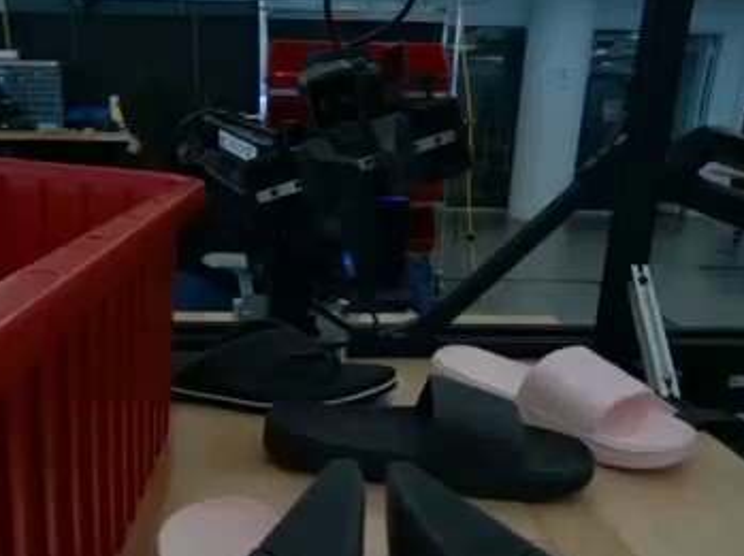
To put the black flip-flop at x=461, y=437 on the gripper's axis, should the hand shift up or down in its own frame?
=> down
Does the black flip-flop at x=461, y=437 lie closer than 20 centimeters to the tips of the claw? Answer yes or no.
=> no
